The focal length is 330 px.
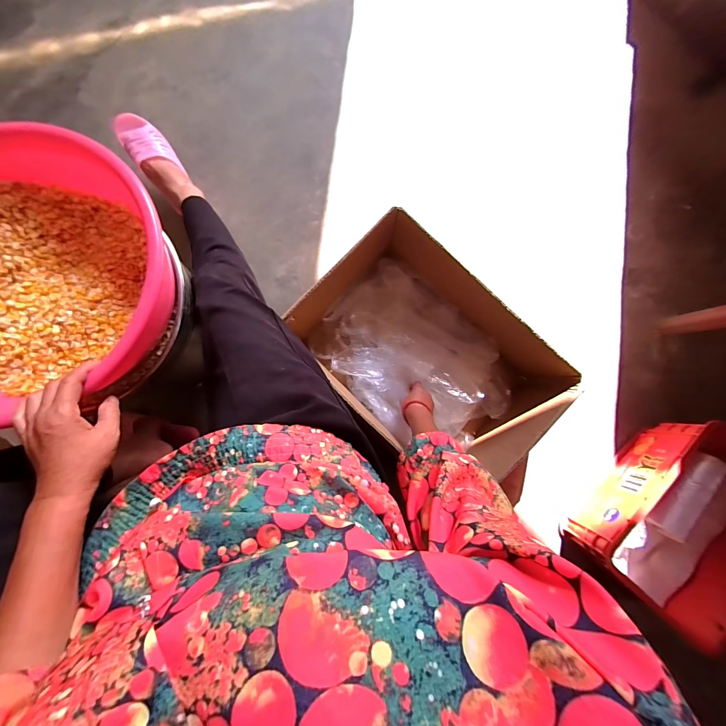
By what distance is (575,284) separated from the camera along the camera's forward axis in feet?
3.218

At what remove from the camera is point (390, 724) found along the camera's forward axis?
13.4 centimetres

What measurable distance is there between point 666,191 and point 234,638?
48.23 inches

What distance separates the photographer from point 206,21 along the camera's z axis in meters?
0.840

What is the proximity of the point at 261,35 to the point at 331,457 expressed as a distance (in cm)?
107.5

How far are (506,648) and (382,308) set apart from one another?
2.246 feet

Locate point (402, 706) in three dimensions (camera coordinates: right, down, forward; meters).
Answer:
(0.017, 0.148, 0.140)

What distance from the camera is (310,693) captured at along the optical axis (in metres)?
0.142

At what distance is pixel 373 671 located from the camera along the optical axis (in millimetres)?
146

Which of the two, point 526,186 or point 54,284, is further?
point 526,186

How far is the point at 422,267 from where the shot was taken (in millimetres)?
754

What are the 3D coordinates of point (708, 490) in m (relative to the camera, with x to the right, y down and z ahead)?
(0.709, 0.262, 0.670)

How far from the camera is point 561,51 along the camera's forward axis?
91.2 centimetres

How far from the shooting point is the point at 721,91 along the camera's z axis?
2.663 ft

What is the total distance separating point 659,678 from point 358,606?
0.453ft

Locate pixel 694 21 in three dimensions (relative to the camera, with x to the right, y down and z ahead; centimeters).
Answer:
(84.3, -86.8, 82.9)

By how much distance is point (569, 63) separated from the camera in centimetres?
91.0

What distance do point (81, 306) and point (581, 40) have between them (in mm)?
1348

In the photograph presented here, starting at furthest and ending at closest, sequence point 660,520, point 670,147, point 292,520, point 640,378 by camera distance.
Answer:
1. point 670,147
2. point 640,378
3. point 660,520
4. point 292,520

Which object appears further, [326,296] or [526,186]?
[526,186]

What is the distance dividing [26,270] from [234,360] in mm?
330

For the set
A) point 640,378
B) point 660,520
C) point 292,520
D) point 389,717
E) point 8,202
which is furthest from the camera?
point 640,378

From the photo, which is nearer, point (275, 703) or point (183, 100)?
point (275, 703)
